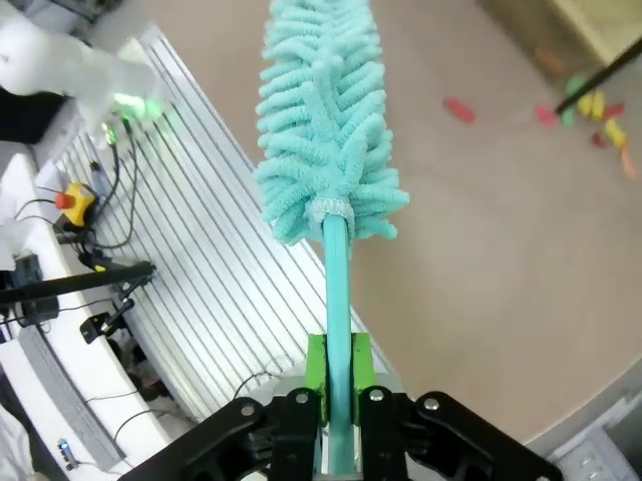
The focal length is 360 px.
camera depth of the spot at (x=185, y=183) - 0.69 metres
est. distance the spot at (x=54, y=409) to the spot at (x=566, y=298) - 1.18 metres
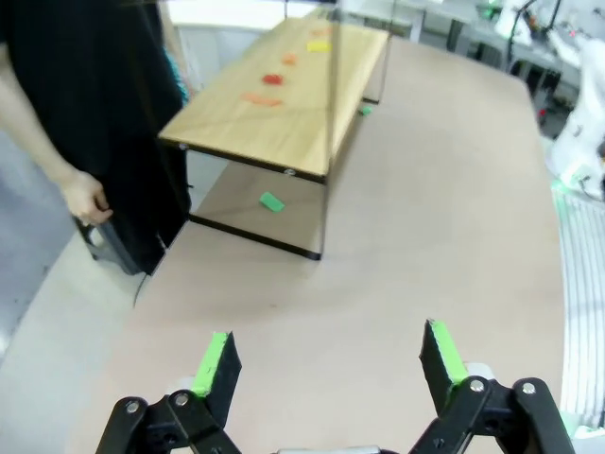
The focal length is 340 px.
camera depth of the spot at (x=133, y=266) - 1.27 metres
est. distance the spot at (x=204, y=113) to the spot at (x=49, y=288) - 1.43 metres
